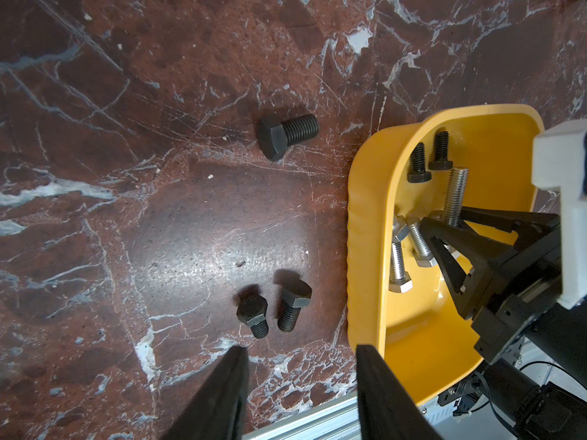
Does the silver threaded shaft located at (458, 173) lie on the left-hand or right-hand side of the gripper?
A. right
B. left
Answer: A. right
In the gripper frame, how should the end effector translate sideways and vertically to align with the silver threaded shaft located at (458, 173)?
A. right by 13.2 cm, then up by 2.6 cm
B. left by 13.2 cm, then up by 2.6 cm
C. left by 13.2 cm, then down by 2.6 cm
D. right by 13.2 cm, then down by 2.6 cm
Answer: A. right by 13.2 cm, then up by 2.6 cm
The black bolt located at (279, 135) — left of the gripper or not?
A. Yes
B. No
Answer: A. Yes
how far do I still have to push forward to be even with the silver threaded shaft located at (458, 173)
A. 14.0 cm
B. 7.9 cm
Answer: A. 14.0 cm
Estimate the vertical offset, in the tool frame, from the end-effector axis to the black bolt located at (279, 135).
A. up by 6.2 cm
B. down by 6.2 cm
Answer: A. up by 6.2 cm
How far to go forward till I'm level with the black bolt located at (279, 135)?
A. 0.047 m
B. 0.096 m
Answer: B. 0.096 m
